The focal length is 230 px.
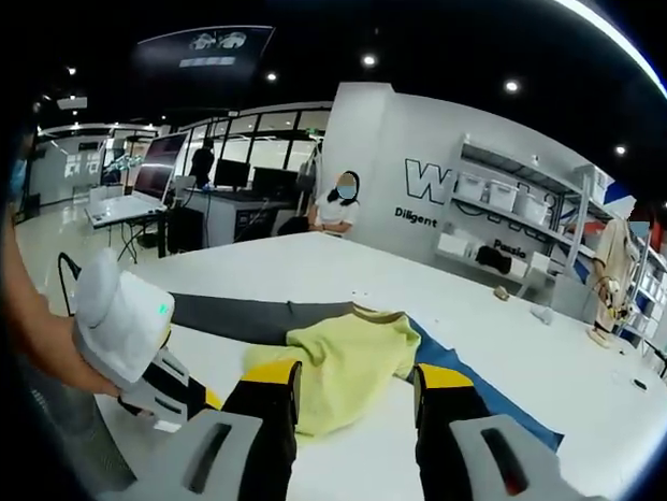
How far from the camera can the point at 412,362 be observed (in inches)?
13.01

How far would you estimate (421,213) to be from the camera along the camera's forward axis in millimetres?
2536

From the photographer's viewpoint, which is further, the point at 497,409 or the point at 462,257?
the point at 462,257

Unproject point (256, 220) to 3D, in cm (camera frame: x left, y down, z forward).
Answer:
(82.4, -31.8, 231.2)

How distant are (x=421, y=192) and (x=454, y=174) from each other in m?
0.74

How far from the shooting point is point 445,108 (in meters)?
2.19

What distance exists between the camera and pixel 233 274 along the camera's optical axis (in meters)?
0.54

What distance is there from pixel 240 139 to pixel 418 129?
12.088ft

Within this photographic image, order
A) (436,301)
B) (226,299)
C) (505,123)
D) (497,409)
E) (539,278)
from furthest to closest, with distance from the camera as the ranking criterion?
(505,123) > (539,278) > (436,301) > (226,299) > (497,409)

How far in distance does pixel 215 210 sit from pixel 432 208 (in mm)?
2432

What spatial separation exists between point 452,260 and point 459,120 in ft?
5.71

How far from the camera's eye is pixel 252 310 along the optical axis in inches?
15.97

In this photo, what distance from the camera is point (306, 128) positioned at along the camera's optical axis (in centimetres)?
354.7

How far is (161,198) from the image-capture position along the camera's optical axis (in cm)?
52.1

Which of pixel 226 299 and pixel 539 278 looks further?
pixel 539 278

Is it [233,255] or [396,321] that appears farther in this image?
[233,255]

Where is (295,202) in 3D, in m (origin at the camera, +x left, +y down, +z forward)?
(0.470, -0.596, 2.768)

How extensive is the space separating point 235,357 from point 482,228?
2740mm

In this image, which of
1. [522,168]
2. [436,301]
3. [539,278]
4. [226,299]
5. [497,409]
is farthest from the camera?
[522,168]

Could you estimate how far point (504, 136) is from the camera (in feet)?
6.29

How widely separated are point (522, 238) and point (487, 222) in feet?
1.72

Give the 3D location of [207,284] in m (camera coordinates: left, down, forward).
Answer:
(0.289, 0.073, 0.460)

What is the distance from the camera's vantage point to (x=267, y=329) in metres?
0.36
